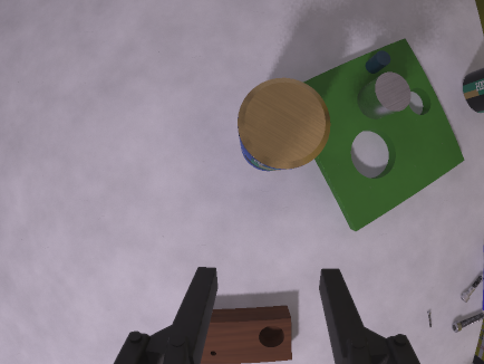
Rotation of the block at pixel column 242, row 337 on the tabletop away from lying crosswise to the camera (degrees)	3
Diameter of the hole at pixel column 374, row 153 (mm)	50
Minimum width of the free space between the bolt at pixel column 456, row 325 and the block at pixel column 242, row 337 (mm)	225
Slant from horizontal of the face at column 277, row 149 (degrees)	0
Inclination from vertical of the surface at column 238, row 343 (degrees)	90
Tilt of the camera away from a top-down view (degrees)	2
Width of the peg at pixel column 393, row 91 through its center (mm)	36
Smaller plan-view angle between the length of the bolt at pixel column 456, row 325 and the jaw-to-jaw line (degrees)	9
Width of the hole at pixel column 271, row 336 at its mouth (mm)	26
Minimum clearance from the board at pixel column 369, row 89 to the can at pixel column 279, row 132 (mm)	7
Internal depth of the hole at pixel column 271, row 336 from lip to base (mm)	20
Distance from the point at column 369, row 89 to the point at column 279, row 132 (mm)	137
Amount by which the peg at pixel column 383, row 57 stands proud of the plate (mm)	28
